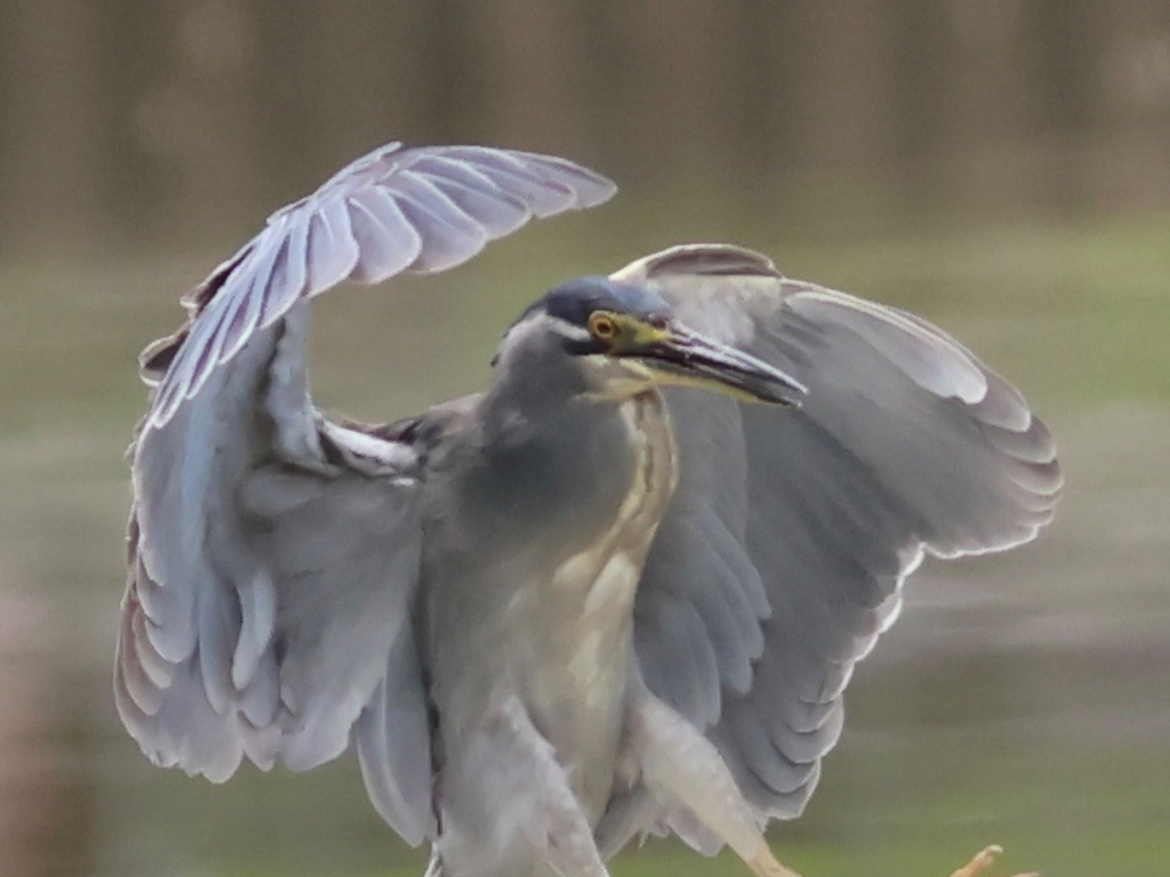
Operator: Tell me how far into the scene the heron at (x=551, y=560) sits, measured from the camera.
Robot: Close to 136 centimeters.
